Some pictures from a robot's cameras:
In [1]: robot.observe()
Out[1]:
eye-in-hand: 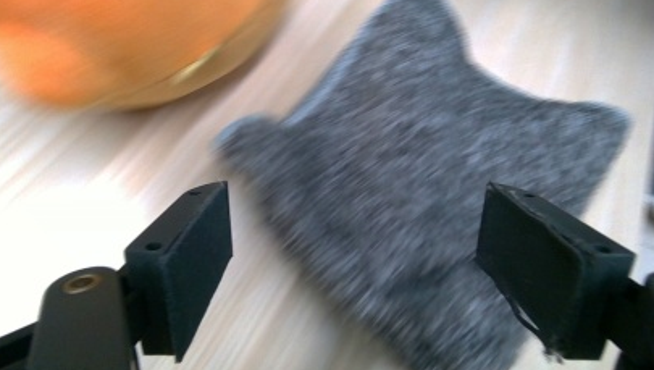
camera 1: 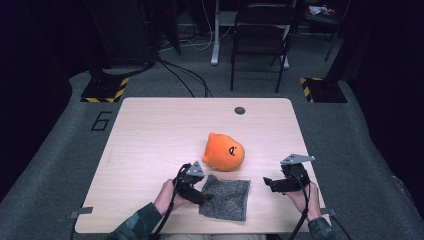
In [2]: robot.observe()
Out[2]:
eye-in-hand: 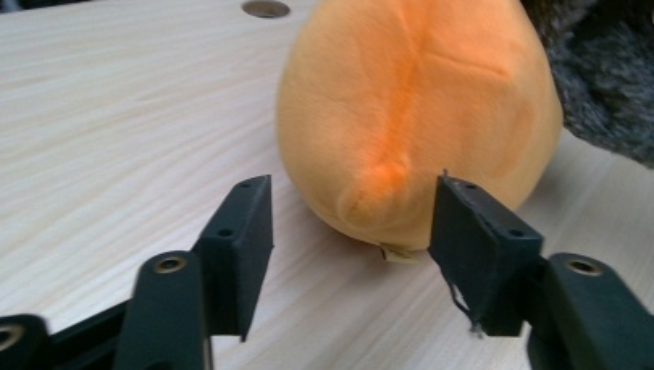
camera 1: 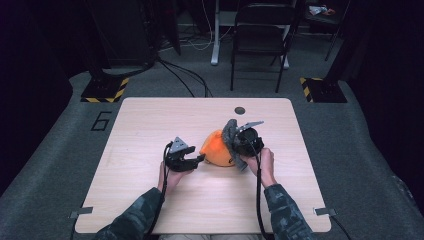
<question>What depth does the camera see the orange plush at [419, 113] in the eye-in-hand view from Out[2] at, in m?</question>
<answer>0.116</answer>
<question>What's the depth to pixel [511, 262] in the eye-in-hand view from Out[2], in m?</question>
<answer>0.071</answer>
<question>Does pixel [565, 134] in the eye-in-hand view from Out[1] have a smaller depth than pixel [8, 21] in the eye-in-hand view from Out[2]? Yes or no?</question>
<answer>Yes.</answer>
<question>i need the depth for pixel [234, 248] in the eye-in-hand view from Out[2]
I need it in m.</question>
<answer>0.069</answer>
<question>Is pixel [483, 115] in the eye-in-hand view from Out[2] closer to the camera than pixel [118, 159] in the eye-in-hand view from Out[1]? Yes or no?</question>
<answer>Yes.</answer>
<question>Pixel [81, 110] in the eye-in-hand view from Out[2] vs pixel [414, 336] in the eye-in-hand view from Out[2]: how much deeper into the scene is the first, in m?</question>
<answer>0.069</answer>
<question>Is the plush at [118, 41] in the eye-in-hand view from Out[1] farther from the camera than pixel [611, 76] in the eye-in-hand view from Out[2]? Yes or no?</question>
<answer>No.</answer>
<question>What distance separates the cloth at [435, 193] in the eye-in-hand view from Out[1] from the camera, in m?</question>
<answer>0.154</answer>
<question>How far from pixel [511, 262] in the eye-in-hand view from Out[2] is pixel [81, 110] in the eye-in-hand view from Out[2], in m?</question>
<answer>0.249</answer>
